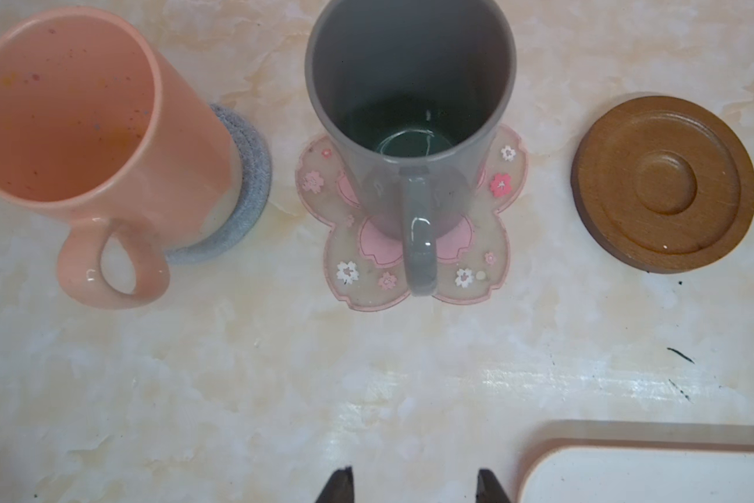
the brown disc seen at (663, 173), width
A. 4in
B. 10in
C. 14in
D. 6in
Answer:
A
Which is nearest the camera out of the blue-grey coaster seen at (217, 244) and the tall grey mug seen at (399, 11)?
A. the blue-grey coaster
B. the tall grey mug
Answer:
B
